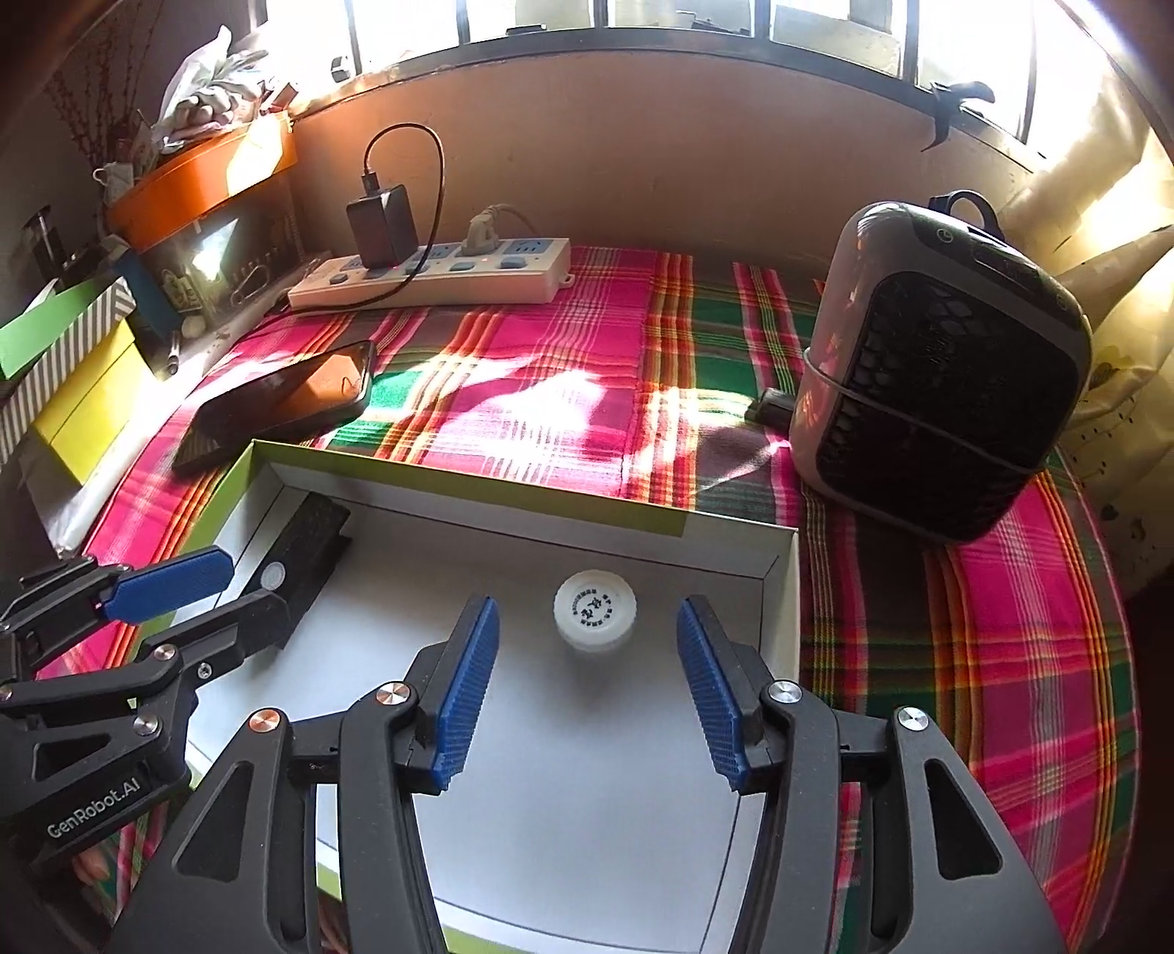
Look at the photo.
- To have a horizontal scan of the image reach the small white cap at pixel column 593, row 604 only after the black phone, should it begin at the right or left edge?
(a) right (b) left
- (b)
- If this photo were turned upside down, which would then appear lower in it: the small white cap at pixel column 593, row 604 or the black phone?
(a) the small white cap (b) the black phone
- (b)
- Which direction would be a mistaken instruction for sliding from the black phone over to the small white cap at pixel column 593, row 604 in this image, left or right?
(a) left (b) right
- (a)
